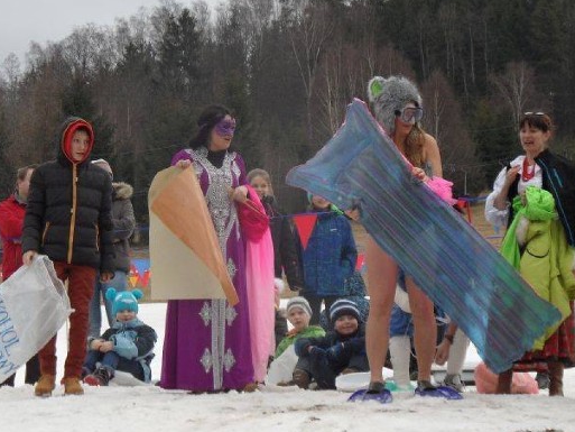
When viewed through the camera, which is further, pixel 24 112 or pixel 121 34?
pixel 121 34

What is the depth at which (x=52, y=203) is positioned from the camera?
6.74 metres

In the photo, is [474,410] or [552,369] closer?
[474,410]

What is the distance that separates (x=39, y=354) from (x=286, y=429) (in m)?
2.98

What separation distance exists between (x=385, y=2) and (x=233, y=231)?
59.9 metres

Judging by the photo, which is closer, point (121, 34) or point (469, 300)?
point (469, 300)

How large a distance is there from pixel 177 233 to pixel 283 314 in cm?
313

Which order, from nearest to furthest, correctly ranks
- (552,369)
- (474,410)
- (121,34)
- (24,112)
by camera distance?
(474,410), (552,369), (24,112), (121,34)

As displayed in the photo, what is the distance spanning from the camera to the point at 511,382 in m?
6.66

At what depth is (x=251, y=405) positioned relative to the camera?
5.67 meters

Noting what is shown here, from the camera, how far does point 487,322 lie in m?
5.93

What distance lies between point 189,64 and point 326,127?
16941mm

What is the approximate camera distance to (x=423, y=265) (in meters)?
5.87

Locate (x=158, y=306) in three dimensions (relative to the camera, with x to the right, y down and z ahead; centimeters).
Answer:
(-256, 180, 2011)

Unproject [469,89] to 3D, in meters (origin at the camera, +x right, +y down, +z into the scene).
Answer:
(11.32, -7.90, 62.87)

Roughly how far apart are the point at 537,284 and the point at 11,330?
3.30m

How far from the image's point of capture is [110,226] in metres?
6.98

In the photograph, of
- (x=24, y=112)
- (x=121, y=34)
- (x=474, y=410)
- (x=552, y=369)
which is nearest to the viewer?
(x=474, y=410)

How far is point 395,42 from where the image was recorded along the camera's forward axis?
6419 cm

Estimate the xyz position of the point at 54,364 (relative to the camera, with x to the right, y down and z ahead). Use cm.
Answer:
(-159, 101, 692)

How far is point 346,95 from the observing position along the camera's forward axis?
4990 centimetres

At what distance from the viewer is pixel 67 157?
22.3 feet

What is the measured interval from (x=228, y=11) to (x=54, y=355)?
62.4 metres
